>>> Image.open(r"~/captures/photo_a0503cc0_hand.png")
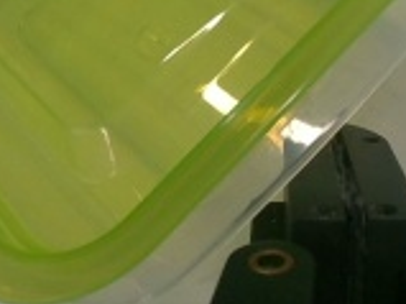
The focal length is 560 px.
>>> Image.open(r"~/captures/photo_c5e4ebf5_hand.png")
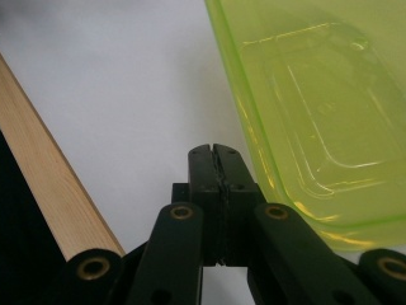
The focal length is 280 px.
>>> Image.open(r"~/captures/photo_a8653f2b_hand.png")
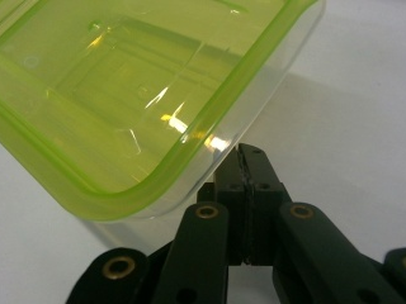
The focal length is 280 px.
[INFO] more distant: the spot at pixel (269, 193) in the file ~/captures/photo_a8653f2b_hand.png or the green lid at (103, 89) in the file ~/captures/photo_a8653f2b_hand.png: the green lid at (103, 89) in the file ~/captures/photo_a8653f2b_hand.png
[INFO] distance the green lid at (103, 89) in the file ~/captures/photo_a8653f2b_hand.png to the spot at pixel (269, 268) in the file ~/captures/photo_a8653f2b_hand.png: 143 mm
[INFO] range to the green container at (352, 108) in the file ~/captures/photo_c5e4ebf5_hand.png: 165 mm
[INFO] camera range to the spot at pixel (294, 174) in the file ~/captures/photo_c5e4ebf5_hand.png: 143 mm
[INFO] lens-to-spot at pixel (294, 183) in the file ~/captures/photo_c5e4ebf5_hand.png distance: 139 mm
